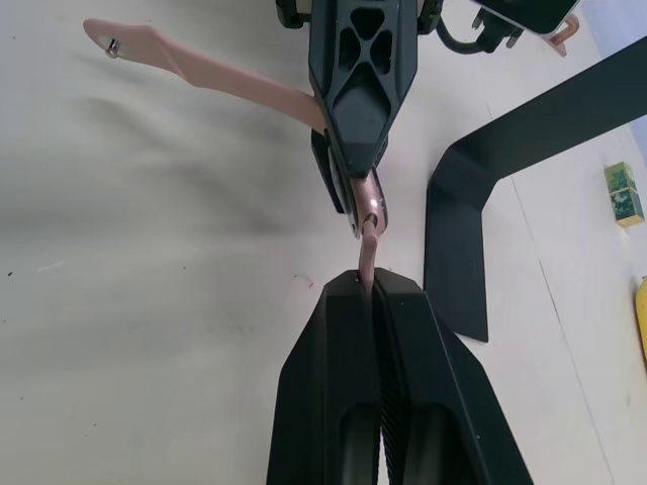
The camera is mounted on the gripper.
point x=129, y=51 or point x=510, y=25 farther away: point x=510, y=25
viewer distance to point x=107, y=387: 13.5 centimetres
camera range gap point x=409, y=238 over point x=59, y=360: 11.5 centimetres
